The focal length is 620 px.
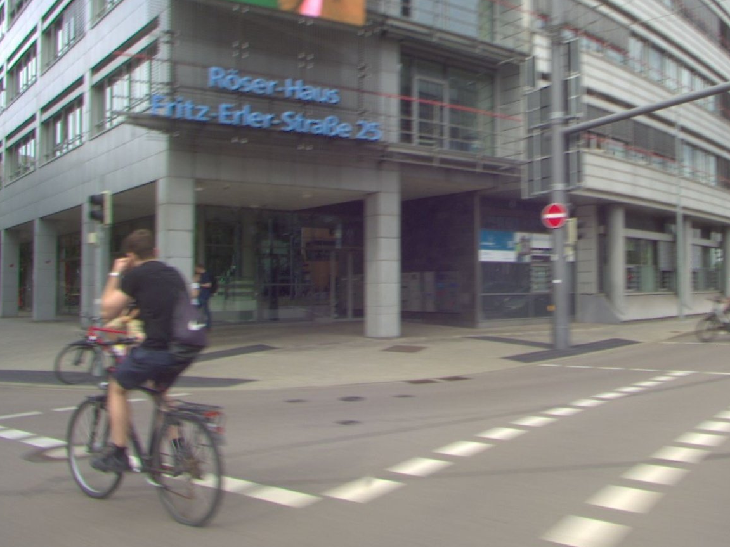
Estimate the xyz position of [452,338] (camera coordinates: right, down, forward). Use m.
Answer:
(2.48, 1.76, 17.41)

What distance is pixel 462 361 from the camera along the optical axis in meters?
13.4

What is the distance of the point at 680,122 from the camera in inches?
905

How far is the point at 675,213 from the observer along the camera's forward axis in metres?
24.2

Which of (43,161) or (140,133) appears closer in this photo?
(140,133)

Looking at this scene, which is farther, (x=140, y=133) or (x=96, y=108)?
(x=96, y=108)

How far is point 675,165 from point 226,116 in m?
18.6

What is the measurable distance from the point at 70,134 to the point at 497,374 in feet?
58.4

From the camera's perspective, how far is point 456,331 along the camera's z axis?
19309 millimetres

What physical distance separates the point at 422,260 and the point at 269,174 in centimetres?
774

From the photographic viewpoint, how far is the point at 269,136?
15.1m

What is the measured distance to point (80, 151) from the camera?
68.9 ft

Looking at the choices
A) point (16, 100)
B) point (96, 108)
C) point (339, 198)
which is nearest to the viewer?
point (339, 198)

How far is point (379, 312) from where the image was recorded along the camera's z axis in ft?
56.2

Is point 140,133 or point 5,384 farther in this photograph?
point 140,133

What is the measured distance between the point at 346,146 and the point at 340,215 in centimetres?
700

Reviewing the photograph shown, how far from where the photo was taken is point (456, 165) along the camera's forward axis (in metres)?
18.5

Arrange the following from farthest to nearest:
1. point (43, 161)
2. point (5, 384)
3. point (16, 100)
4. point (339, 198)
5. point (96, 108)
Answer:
point (16, 100) > point (43, 161) > point (96, 108) > point (339, 198) > point (5, 384)

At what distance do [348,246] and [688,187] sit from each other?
14363mm

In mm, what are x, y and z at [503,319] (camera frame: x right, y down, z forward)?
(4633, 1508, 20542)

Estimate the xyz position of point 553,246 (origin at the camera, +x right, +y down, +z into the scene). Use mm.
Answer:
(6820, -932, 21910)

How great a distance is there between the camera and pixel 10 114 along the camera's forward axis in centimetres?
2961

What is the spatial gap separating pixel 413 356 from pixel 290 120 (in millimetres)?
5932
